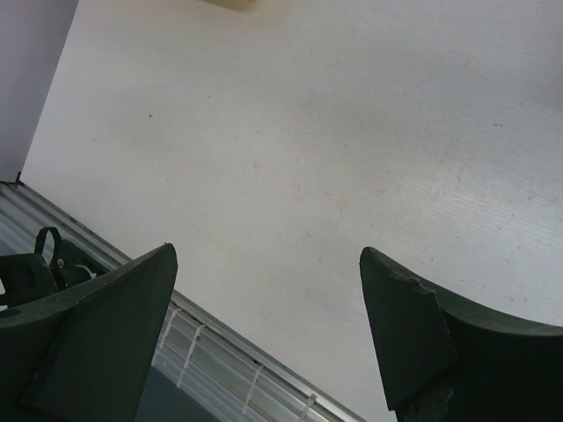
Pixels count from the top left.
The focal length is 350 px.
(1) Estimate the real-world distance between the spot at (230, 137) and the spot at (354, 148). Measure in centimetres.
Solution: 16.8
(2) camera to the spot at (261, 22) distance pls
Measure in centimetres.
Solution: 44.9
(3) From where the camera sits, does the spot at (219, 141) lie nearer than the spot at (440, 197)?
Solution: No.
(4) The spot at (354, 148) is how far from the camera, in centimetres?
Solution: 39.5
